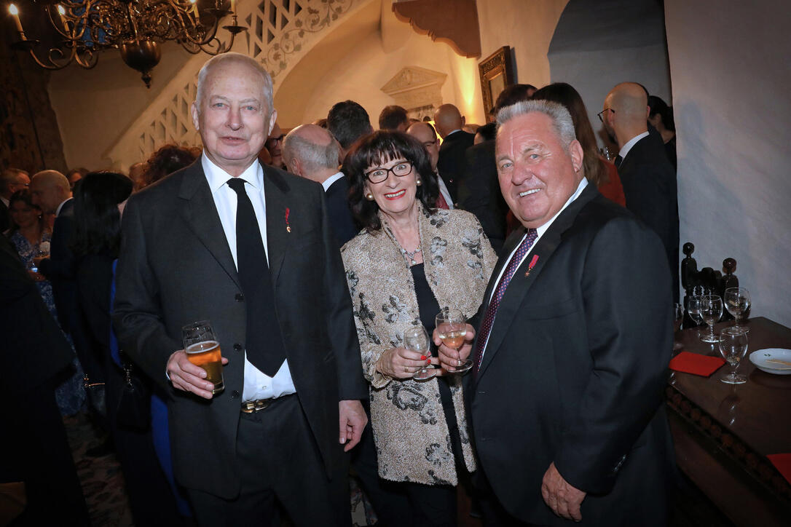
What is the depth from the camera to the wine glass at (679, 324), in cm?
286.5
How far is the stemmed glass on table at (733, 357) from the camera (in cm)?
202.0
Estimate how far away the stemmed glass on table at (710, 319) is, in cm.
236.3
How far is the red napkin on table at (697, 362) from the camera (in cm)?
227.7
